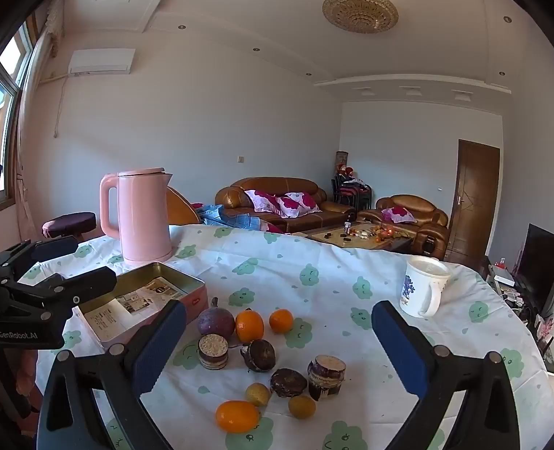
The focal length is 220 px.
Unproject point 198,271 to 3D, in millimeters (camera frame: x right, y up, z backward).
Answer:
(-172, -101, -462)

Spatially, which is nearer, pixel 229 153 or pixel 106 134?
pixel 106 134

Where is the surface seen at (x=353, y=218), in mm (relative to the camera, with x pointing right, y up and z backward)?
(1287, 125, -3602)

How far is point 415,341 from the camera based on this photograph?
0.222 feet

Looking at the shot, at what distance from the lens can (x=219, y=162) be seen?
9.316ft

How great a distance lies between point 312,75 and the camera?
10.955 ft

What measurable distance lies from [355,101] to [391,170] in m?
1.770

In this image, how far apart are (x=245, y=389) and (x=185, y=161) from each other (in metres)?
2.734

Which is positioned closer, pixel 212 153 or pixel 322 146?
pixel 212 153

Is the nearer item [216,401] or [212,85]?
[216,401]

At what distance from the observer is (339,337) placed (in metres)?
0.289

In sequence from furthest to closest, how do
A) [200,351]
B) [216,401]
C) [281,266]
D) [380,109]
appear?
[380,109], [281,266], [200,351], [216,401]

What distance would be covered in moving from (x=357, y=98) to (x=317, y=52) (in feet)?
5.994

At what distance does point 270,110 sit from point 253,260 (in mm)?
3286

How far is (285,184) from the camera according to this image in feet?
11.097

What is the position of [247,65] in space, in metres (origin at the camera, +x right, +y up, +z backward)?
(-0.447, 2.397, -2.707)

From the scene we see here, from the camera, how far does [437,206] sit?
3.281 meters

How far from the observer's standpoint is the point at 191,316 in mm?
303

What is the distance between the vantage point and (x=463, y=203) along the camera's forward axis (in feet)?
9.644

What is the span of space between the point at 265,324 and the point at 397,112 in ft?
15.486

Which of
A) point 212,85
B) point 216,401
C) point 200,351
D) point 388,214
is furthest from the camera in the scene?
point 388,214

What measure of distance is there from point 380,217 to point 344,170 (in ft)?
4.559

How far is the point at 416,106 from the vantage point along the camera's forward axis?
3.262m
